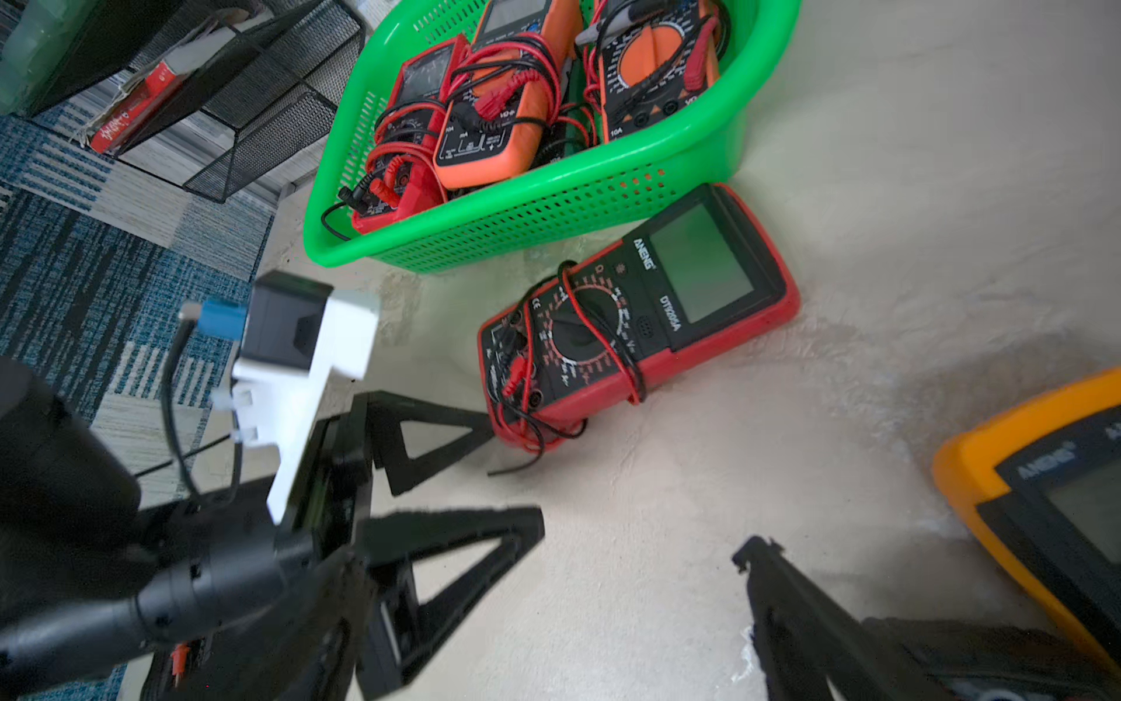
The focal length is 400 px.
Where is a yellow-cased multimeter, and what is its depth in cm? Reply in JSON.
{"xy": [1017, 480], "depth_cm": 12.9}
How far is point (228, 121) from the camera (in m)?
0.601
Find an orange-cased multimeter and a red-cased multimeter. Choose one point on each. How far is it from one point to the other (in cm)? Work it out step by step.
Orange-cased multimeter: pixel (504, 106), depth ≈ 26.7 cm
Red-cased multimeter: pixel (690, 285), depth ≈ 21.1 cm
Difference in the image plane ≈ 16.2 cm
Depth difference = 26.7 − 21.1 = 5.6 cm
Straight-line distance = √(difference in the image plane² + depth difference²) = √(16.2² + 5.6²) = 17.1 cm
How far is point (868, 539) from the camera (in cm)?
17.3
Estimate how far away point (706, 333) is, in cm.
20.1
